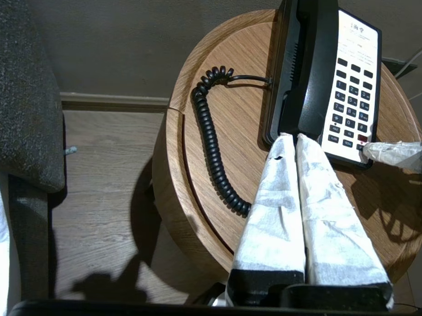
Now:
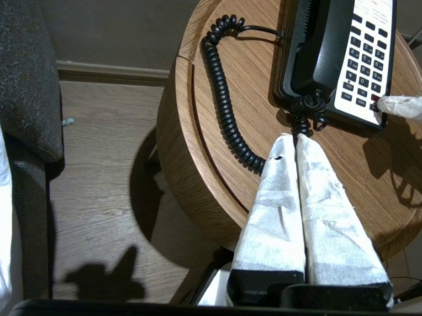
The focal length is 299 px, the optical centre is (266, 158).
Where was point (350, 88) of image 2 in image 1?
[337, 130]
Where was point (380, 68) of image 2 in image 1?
[366, 108]
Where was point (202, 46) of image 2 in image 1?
[192, 96]
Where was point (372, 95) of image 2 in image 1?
[359, 136]
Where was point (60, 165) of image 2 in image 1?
[62, 194]
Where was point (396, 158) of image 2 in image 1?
[385, 192]
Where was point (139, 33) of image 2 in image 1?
[138, 66]
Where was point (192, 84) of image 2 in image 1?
[182, 134]
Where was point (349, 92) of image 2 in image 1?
[336, 134]
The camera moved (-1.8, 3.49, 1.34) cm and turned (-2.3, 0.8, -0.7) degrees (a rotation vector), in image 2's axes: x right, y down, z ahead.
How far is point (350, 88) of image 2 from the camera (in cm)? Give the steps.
In image 1: (337, 130)
Lens distortion: small
With the camera's turn undone = (337, 130) rotated by (2.3, -0.8, 0.7) degrees = (333, 119)
Shift in y = 119 - 88 = 31 px
Pixels from centre = 119 - 158 = -39 px
Depth = (focal length × move down - pixels from centre × move ahead) / shift = (299 × 3.49 - (-39) × 1.34) / 31 = (1043.51 - (-52.26)) / 31 = 1095.77 / 31 = 35.3 cm
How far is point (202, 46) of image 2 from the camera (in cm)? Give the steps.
In image 1: (192, 96)
Lens distortion: small
With the camera's turn undone = (192, 96) rotated by (2.3, -0.8, 0.7) degrees = (188, 82)
Shift in y = 82 - 46 = 36 px
Pixels from centre = 82 - 158 = -76 px
Depth = (focal length × move down - pixels from centre × move ahead) / shift = (299 × 3.49 - (-76) × 1.34) / 36 = (1043.51 - (-101.84)) / 36 = 1145.35 / 36 = 31.8 cm
